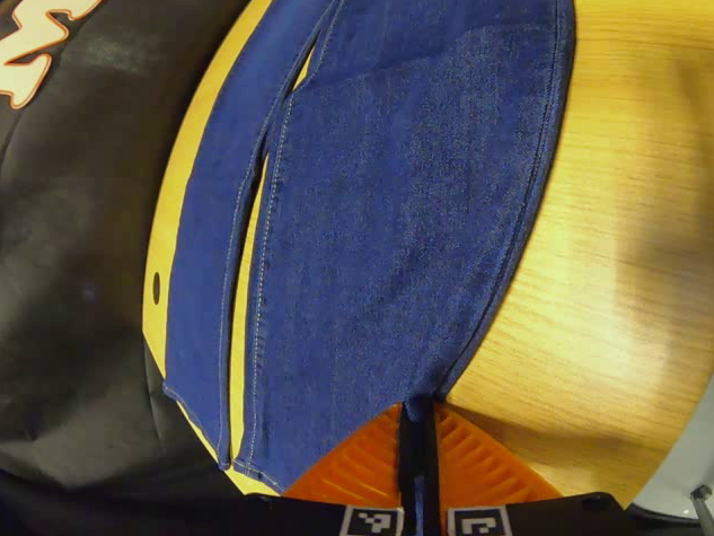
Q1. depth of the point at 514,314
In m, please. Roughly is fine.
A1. Approx. 0.12m

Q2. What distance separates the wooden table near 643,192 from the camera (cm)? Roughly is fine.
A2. Approx. 8cm

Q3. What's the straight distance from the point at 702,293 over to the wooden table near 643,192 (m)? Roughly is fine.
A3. Approx. 0.04m

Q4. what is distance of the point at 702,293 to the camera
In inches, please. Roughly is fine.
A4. Approx. 3in

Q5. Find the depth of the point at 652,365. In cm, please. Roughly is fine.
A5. Approx. 8cm

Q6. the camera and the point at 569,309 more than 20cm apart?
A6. No

